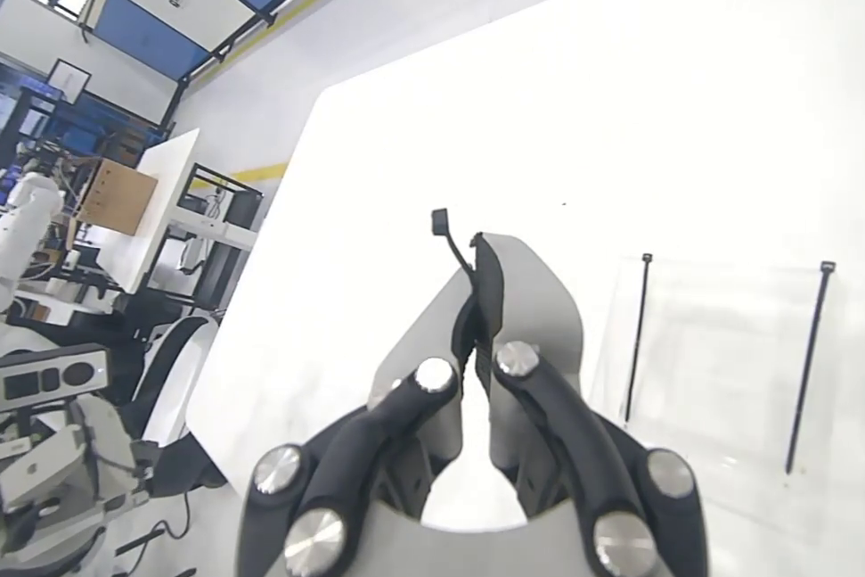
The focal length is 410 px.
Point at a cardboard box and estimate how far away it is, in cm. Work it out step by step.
Location: (118, 193)
Edge pixels: (103, 227), (129, 168)
Apparent size = √((129 - 103)² + (227 - 168)²) = 64 px
Real size ≈ 22.0 cm
Depth = focal length · real size / apparent size = 410 · 22.0 / 64 = 140.9 cm
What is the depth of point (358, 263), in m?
0.454
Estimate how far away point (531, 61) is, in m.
0.382
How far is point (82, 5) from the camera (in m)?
3.750
